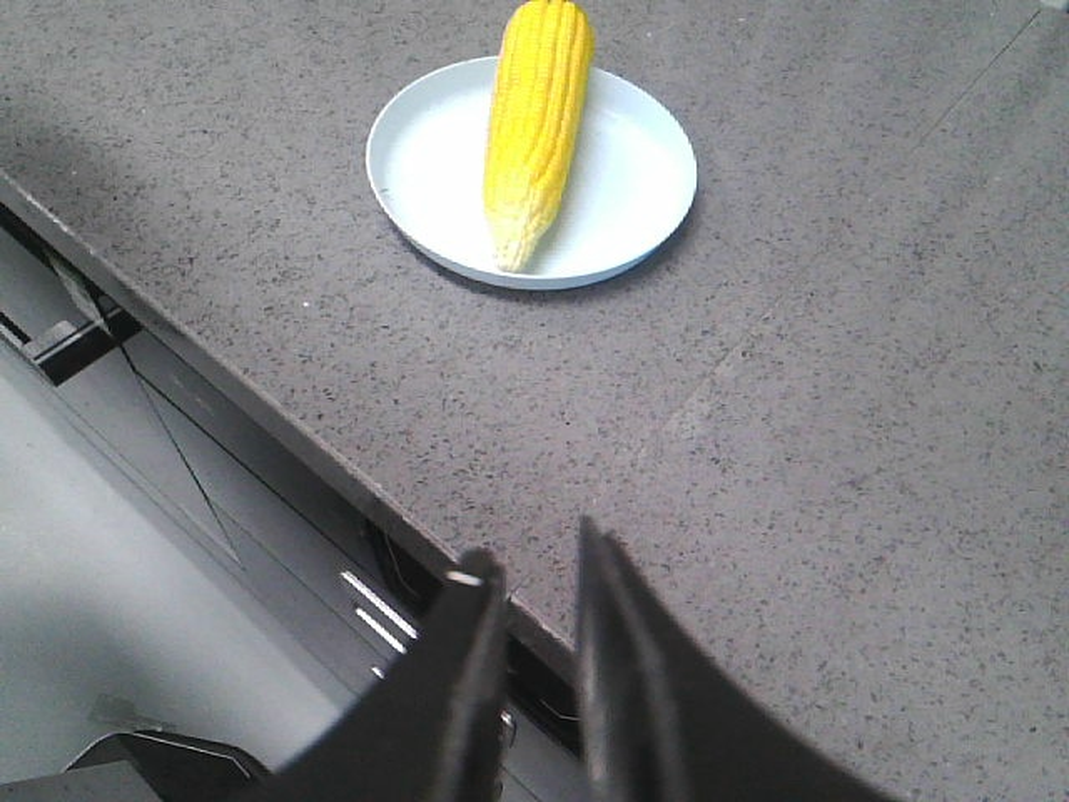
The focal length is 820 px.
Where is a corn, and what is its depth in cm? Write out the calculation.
Location: (547, 49)
Opposite edges: (489, 127), (573, 142)
Span in pixels = √((573 - 489)² + (142 - 127)²) = 85 px
Physical span ≈ 4.5 cm
Distance = focal length × physical span / span in pixels = 820 × 4.5 / 85 = 43.4 cm
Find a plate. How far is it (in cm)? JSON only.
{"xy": [632, 182], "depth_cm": 47.9}
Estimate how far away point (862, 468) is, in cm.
38.3
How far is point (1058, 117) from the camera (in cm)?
55.2
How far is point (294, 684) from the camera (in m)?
1.085
